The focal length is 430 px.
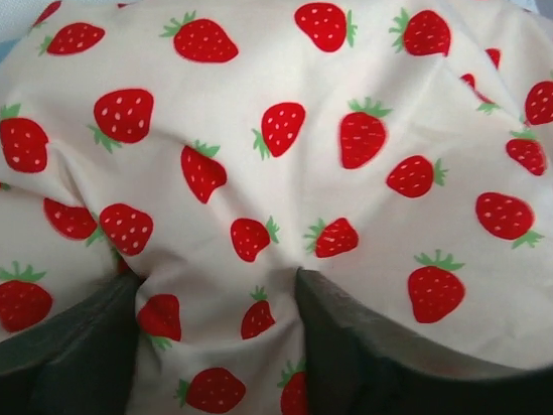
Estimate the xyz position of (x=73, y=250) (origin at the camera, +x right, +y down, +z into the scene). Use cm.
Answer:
(-5.7, 1.2, 11.5)

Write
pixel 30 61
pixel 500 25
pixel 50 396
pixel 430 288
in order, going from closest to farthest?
pixel 50 396 < pixel 30 61 < pixel 430 288 < pixel 500 25

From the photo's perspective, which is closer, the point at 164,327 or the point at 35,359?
the point at 35,359

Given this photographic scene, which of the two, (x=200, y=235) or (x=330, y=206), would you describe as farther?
(x=330, y=206)

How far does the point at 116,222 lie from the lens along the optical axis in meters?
0.11

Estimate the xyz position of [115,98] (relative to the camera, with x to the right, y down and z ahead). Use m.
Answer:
(-0.043, -0.029, 0.111)

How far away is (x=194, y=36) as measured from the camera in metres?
0.12

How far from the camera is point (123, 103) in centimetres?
11.1

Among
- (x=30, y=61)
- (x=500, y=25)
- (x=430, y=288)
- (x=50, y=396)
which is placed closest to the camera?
(x=50, y=396)

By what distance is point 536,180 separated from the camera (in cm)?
14.8

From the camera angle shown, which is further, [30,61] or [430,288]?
[430,288]

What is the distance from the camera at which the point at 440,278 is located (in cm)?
13.6

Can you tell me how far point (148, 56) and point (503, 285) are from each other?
0.400 feet

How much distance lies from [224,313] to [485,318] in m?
0.08

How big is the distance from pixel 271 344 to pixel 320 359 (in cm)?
1.7

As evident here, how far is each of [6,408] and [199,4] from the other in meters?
0.11

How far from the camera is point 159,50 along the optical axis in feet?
0.38

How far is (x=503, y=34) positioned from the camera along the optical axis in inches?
6.96

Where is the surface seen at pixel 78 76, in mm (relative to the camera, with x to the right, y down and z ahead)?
(-53, -35, 111)

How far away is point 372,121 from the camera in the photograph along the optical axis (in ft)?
0.46

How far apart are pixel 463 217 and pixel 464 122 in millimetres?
33

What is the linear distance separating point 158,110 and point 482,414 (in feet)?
0.32

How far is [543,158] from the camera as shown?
0.15 metres
